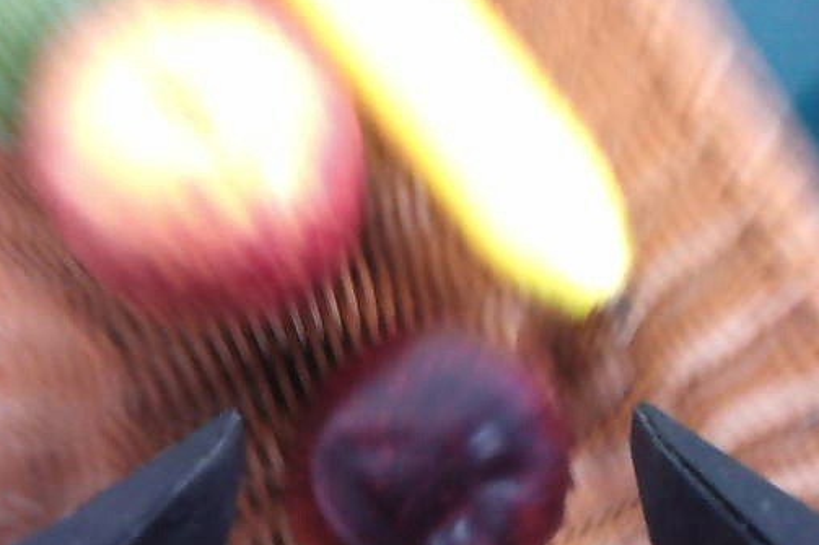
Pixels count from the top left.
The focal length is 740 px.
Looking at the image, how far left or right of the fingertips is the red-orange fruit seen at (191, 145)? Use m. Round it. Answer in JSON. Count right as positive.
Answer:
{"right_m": -0.05}
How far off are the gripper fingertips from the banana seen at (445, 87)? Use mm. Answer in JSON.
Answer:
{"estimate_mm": 96}
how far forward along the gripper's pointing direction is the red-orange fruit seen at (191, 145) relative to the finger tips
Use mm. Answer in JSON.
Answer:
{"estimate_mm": 43}
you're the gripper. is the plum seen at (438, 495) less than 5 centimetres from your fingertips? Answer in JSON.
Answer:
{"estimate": true}
